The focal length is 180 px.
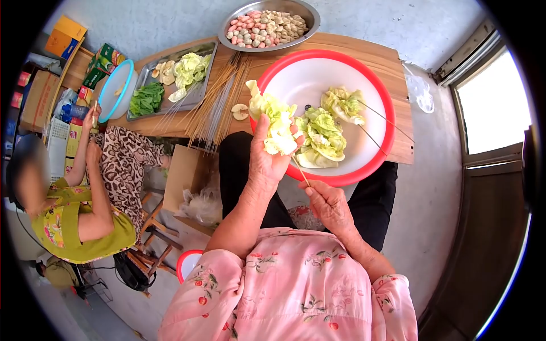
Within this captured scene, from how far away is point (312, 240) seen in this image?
1.089 ft

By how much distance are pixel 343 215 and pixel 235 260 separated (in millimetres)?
198

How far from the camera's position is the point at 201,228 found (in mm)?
647

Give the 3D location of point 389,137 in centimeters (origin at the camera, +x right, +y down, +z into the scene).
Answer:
(29.1, -7.7, 34.8)

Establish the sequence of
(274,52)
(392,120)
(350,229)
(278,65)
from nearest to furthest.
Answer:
1. (350,229)
2. (392,120)
3. (278,65)
4. (274,52)

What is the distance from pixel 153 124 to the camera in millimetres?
626

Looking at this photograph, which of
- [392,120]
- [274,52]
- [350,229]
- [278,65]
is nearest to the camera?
[350,229]

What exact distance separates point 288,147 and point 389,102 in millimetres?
312

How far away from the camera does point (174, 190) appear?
70.1 centimetres

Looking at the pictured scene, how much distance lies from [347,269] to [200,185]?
74.1 cm

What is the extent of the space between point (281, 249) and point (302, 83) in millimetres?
465

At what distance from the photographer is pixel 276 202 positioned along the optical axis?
441mm

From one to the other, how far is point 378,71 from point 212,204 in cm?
78.6

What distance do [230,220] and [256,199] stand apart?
0.211ft

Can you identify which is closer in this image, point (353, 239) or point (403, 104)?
point (353, 239)

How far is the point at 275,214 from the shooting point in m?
0.431

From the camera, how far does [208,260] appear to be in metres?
0.255

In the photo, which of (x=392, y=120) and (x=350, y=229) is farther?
(x=392, y=120)

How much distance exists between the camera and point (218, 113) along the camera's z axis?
0.554 m

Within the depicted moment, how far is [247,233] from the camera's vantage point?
0.308 metres

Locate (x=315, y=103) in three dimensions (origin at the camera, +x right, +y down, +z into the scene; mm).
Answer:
(144, -207, 506)

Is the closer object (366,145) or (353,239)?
(353,239)

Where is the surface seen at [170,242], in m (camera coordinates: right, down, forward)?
(-0.599, 0.442, 0.870)
